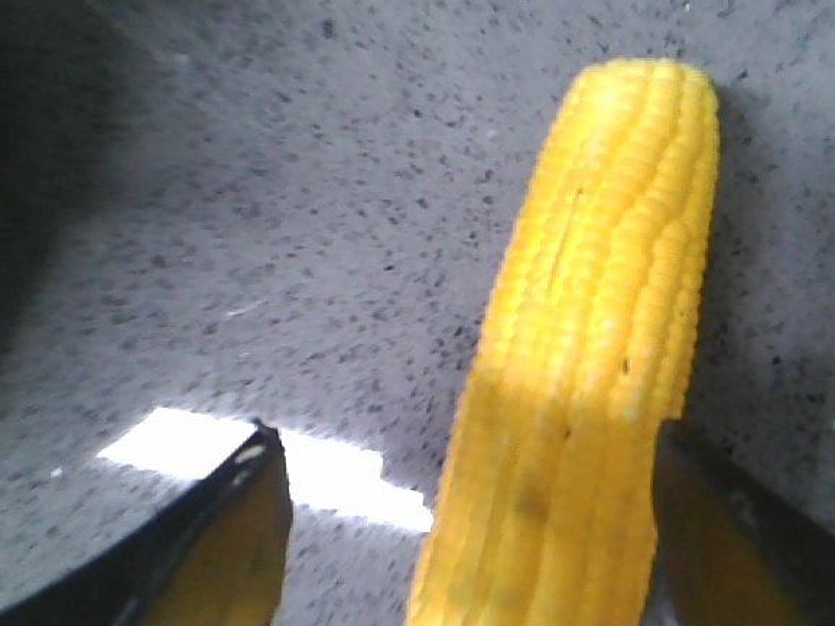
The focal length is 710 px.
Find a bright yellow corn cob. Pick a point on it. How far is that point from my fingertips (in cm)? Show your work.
Where the fingertips would meet: pixel (472, 473), depth ≈ 11.7 cm
Bright yellow corn cob: pixel (538, 552), depth ≈ 14.6 cm
Ahead = object depth − fingertip depth = 14.6 − 11.7 = 2.9 cm
Right of the fingertips ≈ 1.4 cm
Down from the fingertips ≈ 2.4 cm
Straight-line distance = √(ahead² + right² + down²) = √(2.9² + 1.4² + 2.4²) = 4.0 cm
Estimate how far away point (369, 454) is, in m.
0.20
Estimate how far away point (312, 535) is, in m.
0.20
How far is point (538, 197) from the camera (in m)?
0.17
